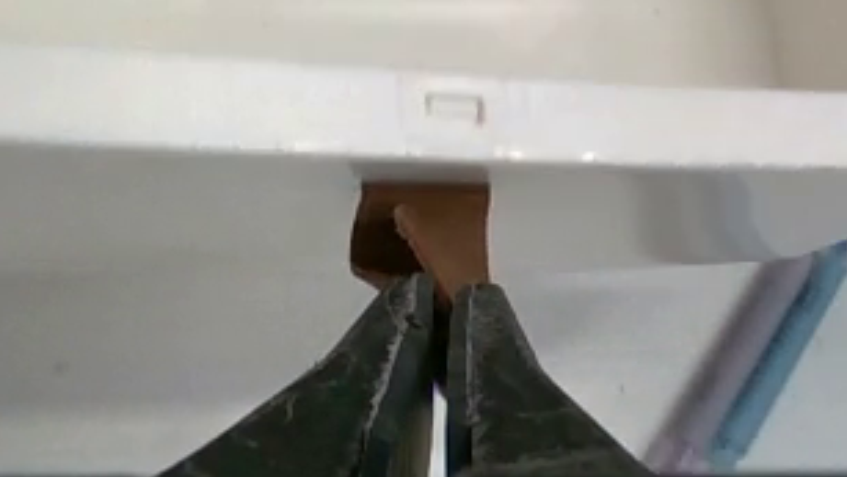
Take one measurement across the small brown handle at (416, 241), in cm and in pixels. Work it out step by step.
Physical span ≈ 2.1 cm
Edge pixels: (351, 241), (486, 241)
Span in pixels = 486 - 351 = 135 px
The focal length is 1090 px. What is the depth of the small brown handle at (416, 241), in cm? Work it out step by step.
Depth = focal length · physical span / span in pixels = 1090 · 2.1 / 135 = 17.0 cm
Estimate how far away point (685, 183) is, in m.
0.175
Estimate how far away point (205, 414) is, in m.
0.273
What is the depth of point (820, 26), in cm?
25.3
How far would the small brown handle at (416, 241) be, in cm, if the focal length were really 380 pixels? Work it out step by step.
Depth = focal length · physical span / span in pixels = 380 · 2.1 / 135 = 5.9 cm
